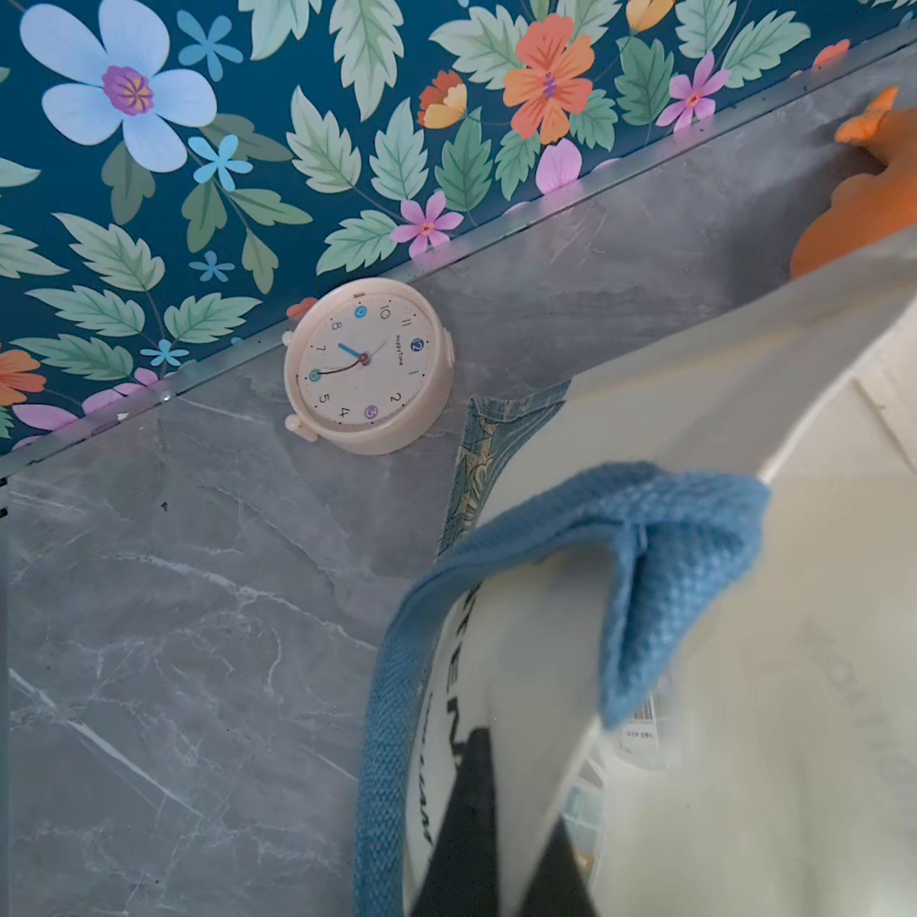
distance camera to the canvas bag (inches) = 8.5
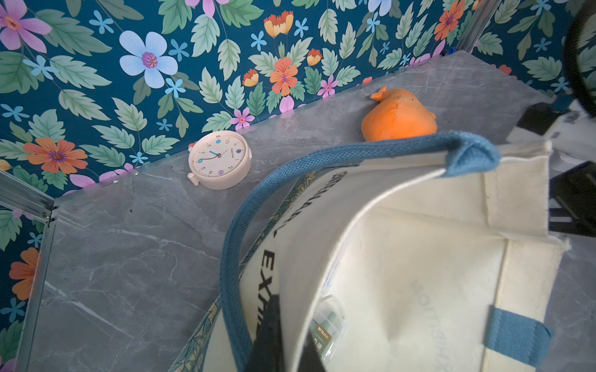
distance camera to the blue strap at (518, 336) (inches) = 7.3
